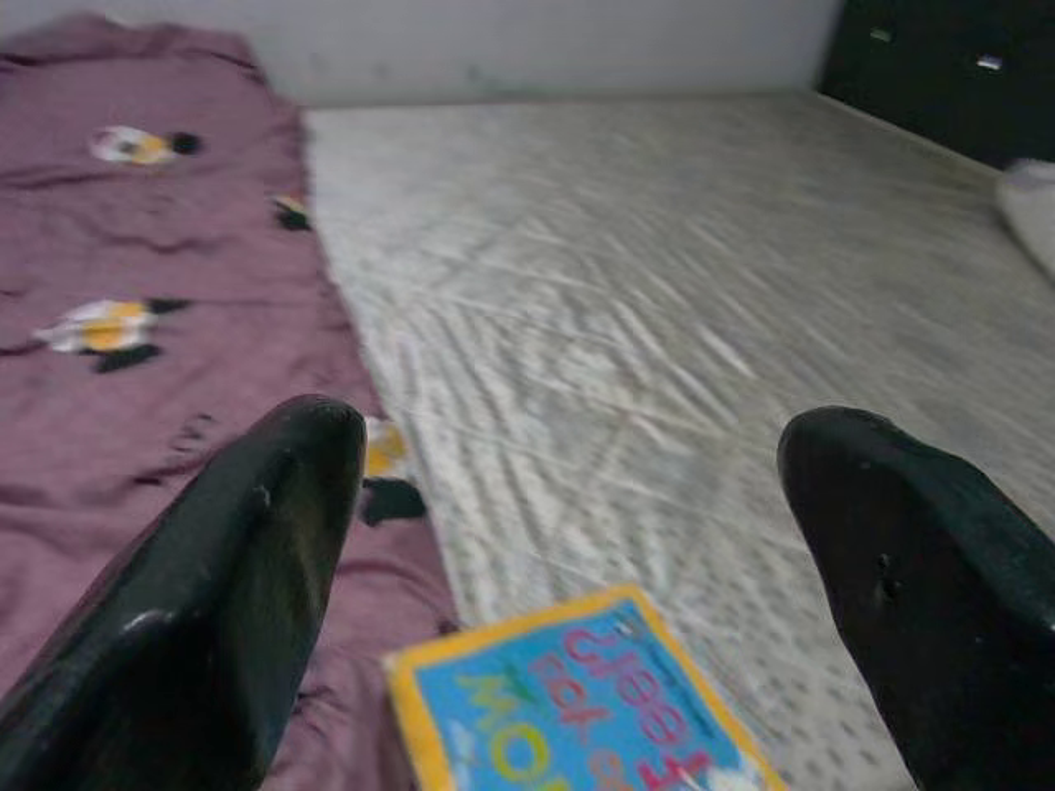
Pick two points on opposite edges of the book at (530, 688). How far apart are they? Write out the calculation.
Actual size ≈ 19.0 cm
Edge pixels: (391, 688), (712, 688)
Size in the image = 712 - 391 = 321 px
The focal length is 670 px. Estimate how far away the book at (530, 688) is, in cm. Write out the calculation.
Depth = focal length * actual size / size in the image = 670 * 19.0 / 321 = 39.7 cm
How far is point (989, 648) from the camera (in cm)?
6.0
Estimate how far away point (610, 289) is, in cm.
78.1
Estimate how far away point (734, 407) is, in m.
0.621
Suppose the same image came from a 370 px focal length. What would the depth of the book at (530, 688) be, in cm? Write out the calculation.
Depth = focal length * actual size / size in the image = 370 * 19.0 / 321 = 21.9 cm
